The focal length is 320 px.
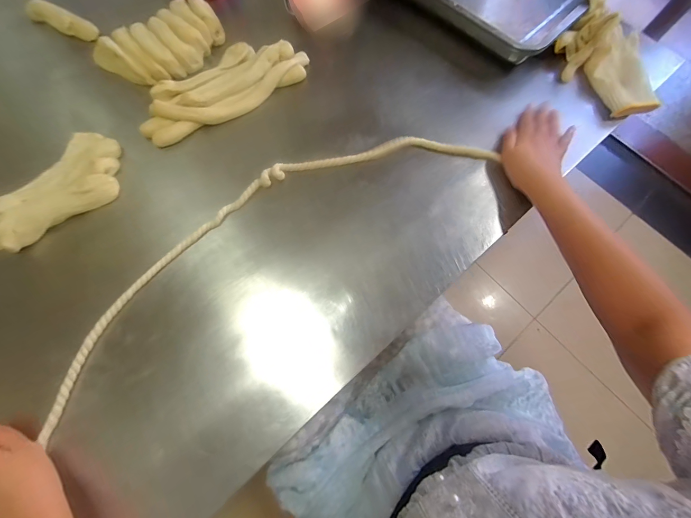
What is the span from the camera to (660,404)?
0.28m

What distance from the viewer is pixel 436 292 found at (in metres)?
0.43

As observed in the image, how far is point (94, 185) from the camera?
44.7 cm

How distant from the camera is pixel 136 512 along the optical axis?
13.01 inches

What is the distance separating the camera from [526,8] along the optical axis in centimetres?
59.8

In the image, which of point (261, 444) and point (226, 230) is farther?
point (226, 230)

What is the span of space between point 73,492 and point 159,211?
33.3 centimetres

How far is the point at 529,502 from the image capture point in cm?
25.1

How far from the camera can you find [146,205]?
45.5 cm

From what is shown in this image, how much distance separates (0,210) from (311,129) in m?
0.43

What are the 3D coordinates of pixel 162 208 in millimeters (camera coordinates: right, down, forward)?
(-259, -71, 455)

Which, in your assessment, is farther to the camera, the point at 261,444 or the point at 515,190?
the point at 515,190

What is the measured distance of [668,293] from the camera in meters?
0.36

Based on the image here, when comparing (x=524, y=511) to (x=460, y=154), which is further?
(x=460, y=154)

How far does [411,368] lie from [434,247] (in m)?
0.20

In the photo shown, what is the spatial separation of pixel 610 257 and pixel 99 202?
0.67m

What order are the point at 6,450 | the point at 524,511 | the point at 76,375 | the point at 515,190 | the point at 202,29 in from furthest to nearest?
the point at 202,29 > the point at 515,190 > the point at 76,375 > the point at 6,450 > the point at 524,511

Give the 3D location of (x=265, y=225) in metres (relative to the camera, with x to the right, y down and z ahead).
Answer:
(-0.110, -0.046, 0.440)

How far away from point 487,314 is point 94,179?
1.09m

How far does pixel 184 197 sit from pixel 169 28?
289mm

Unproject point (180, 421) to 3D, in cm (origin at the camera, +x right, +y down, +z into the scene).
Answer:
(-18.9, 18.6, 36.9)

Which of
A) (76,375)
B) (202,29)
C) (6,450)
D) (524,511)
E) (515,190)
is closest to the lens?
(524,511)

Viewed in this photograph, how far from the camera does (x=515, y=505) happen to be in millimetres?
254
